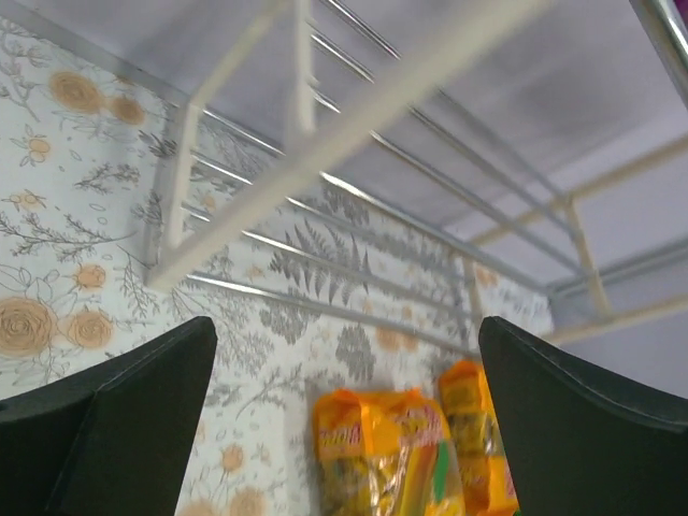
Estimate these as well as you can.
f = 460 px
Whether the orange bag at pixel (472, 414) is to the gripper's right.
yes
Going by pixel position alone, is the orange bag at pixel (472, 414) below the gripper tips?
yes
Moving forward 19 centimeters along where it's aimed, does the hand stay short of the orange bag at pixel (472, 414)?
no
